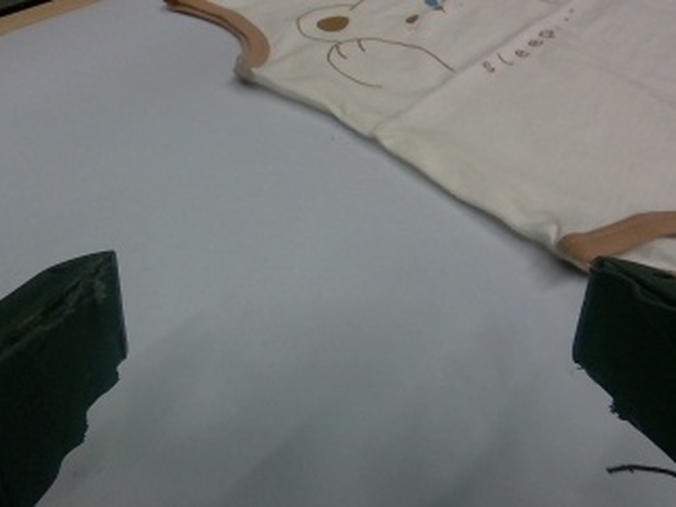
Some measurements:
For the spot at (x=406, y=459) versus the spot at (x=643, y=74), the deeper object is the spot at (x=643, y=74).
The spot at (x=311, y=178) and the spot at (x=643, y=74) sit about 186 mm from each other.
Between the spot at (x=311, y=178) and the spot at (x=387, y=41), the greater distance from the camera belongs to the spot at (x=387, y=41).
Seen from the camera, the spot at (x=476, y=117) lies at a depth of 226 mm.
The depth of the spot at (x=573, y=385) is 139 mm.
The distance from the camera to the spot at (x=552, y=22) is 290 mm.
